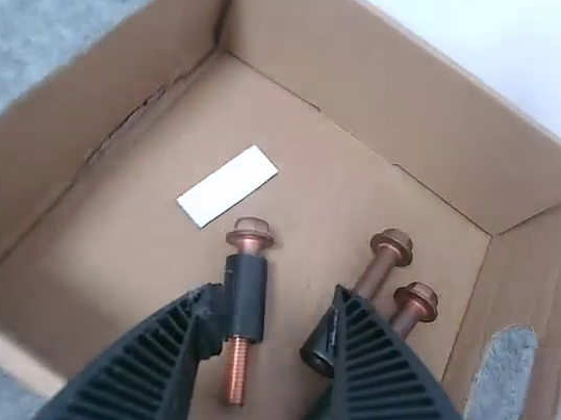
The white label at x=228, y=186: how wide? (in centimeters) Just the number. 1.8
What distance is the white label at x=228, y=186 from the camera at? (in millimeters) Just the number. 216
